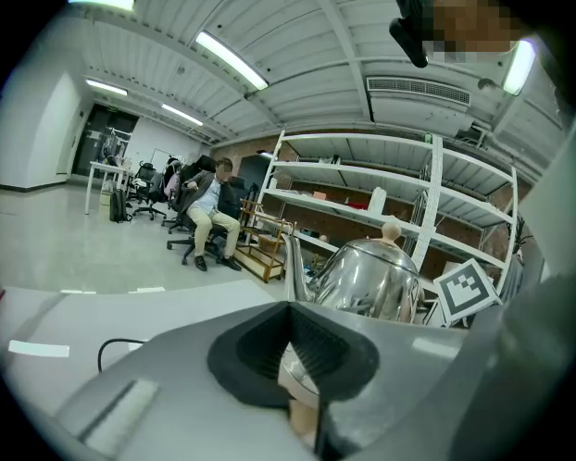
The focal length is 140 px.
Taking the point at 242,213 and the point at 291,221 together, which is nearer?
the point at 242,213

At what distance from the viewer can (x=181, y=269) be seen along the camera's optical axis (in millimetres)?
1055

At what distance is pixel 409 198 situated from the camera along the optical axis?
1318mm

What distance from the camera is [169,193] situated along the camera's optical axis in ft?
6.51

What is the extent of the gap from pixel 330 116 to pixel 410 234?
2.44 metres

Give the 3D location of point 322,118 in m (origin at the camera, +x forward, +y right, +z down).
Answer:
(2.268, 0.676, -2.198)

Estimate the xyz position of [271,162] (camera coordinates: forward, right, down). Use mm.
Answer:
(1880, -230, -975)

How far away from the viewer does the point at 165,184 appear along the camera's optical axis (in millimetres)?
1931

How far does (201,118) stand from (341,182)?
408.9 centimetres

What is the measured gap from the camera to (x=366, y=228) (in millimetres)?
1706

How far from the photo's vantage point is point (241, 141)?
136.77 inches

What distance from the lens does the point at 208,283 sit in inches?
41.22

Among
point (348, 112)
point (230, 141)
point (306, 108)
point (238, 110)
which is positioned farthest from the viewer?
point (230, 141)

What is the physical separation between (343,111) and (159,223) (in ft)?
11.96

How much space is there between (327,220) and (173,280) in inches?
76.26

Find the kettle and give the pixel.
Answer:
(372,278)

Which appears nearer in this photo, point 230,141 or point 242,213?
point 242,213

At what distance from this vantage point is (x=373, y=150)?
137.2cm
